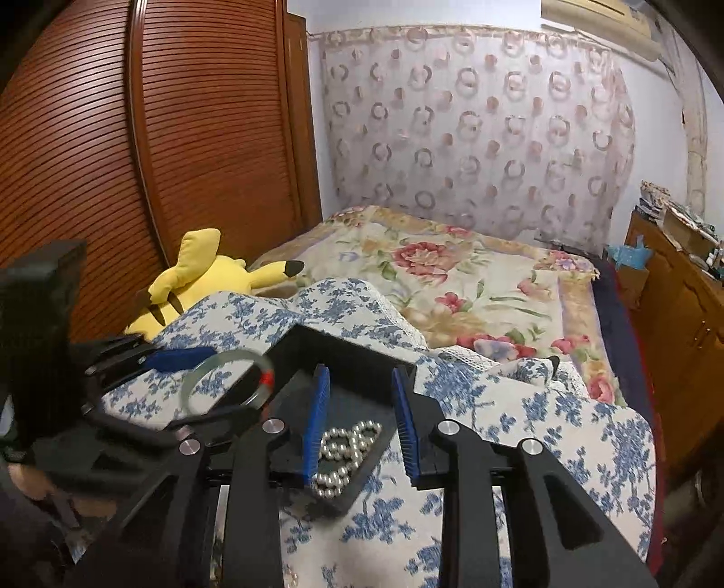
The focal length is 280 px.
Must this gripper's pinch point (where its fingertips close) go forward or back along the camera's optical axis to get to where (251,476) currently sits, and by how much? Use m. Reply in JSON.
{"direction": "back", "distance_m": 0.073}

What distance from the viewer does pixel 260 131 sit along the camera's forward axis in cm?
94.4

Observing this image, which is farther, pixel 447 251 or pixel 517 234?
pixel 517 234

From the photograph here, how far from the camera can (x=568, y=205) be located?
4.615 ft

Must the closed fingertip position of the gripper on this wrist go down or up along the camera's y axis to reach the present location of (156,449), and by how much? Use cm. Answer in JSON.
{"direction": "down", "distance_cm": 2.8}

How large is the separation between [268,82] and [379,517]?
1.375m

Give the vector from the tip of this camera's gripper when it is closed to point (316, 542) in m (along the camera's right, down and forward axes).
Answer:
(-0.034, 0.144, 0.023)

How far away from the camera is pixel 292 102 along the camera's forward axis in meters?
1.006

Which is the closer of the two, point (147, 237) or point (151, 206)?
point (151, 206)

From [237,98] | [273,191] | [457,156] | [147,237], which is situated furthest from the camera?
[457,156]

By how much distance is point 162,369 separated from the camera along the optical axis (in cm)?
16.2

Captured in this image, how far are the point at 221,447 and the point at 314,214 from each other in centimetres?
174.4

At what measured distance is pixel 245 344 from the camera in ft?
1.100

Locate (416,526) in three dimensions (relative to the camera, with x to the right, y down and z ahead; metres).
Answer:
(0.042, 0.168, 0.159)

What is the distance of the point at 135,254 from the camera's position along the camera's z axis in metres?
0.664

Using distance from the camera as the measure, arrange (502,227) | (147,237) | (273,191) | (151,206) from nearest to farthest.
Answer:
(151,206) → (147,237) → (273,191) → (502,227)

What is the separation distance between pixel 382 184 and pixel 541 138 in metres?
1.242

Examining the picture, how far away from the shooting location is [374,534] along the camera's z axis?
6.18 inches

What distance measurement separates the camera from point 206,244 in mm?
611

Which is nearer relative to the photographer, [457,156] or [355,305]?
[355,305]

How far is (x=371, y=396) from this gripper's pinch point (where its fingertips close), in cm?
14.1

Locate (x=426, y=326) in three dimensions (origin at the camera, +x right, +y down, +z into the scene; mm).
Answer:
(176, 58, 735)

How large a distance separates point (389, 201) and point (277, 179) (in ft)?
3.704

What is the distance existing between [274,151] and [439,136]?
3.843 feet

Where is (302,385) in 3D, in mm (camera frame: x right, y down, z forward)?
(-59, 83, 276)

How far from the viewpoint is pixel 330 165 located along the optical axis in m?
2.084

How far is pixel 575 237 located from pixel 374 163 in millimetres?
1583
